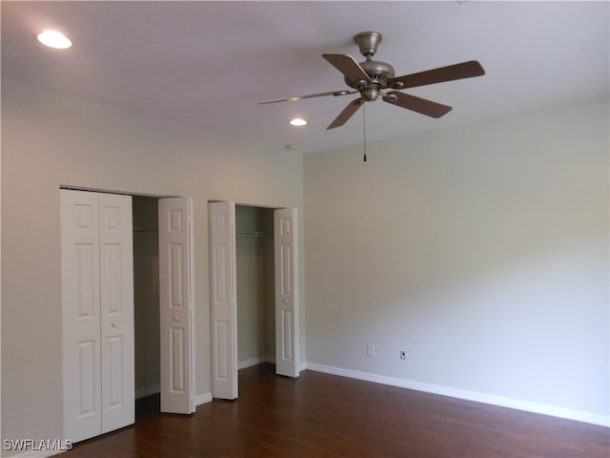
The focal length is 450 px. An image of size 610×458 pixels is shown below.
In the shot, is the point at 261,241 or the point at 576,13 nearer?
the point at 576,13

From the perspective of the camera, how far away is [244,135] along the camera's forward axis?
16.2 feet

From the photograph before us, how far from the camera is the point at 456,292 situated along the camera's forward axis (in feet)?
15.5

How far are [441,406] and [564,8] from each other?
357 centimetres

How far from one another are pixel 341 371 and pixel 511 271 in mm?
2409

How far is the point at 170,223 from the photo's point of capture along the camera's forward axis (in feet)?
14.4

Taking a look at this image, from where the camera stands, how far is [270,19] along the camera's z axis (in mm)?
2459

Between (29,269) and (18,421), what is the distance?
109 centimetres

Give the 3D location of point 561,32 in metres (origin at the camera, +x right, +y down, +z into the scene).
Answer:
(1.55, -1.18, 2.69)

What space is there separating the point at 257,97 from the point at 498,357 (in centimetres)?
340

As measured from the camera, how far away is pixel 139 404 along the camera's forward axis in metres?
4.66

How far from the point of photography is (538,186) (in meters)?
4.27

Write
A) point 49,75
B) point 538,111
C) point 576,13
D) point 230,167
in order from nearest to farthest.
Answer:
1. point 576,13
2. point 49,75
3. point 538,111
4. point 230,167

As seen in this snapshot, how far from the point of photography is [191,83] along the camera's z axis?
3.38 meters

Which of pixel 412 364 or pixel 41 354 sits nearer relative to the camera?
pixel 41 354

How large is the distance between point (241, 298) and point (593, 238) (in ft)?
13.5

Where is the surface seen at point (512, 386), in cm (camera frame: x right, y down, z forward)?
(203, 154, 436)

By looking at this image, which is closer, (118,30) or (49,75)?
(118,30)

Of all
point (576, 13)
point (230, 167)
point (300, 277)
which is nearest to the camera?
point (576, 13)

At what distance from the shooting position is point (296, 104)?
3.90m

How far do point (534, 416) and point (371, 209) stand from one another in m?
2.70

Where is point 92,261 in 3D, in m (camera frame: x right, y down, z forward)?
(-1.80, 0.28, 3.78)

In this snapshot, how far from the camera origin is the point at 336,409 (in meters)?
4.38
